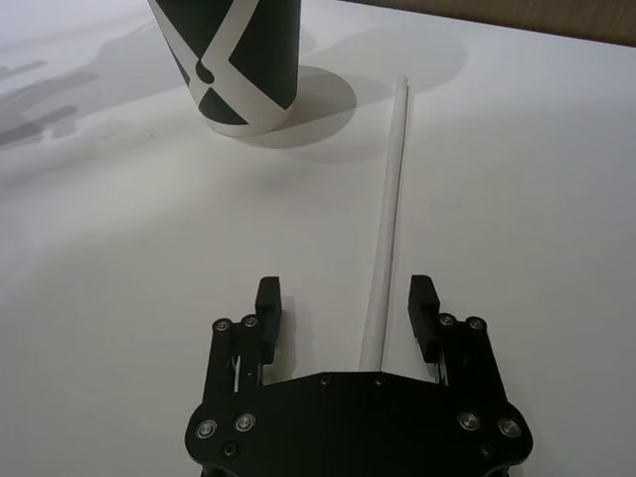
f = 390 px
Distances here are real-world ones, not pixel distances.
Question: How far off is the spot at pixel column 585, row 299 from the spot at pixel column 82, row 321? A rough figure will do.
Answer: 0.24 metres

Question: Looking at this photo, is the spot at pixel column 420, row 460 farther from the camera than the straw located at column 388, row 220?
Answer: no

Question: Depth reading at the spot at pixel column 274, row 259? A rough figure will do.
Answer: 0.20 metres

Question: Between the spot at pixel column 82, row 321 and the spot at pixel column 142, row 454, what's closest to the camera?
Answer: the spot at pixel column 142, row 454

